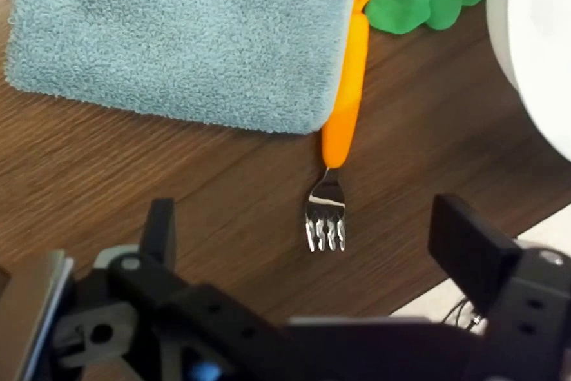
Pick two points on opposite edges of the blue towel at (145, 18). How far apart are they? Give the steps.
Real size ≈ 16.6 cm
Endpoints: (12, 9), (346, 32)
Apparent size = √((346 − 12)² + (32 − 9)²) = 335 px
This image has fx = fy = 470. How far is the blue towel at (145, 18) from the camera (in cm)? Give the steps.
Depth = focal length × real size / apparent size = 470 × 16.6 / 335 = 23.3 cm
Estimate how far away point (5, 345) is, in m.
0.086
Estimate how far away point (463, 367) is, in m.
0.077
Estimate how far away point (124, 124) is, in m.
0.267
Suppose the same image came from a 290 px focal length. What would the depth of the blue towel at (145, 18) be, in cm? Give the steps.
Depth = focal length × real size / apparent size = 290 × 16.6 / 335 = 14.4 cm
